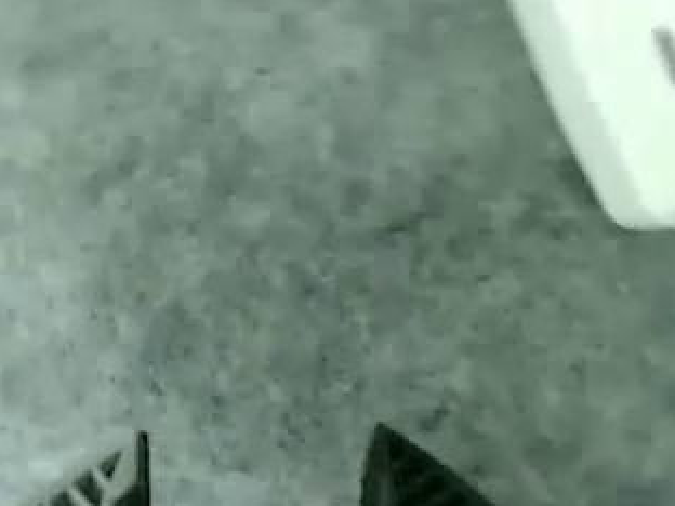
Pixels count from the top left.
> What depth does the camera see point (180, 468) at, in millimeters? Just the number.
135
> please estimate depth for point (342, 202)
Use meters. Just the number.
0.134
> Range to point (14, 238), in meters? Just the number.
0.135
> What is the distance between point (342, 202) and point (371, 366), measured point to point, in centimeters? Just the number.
2.3
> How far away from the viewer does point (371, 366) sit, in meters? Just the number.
0.134
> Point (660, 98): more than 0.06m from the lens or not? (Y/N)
Y
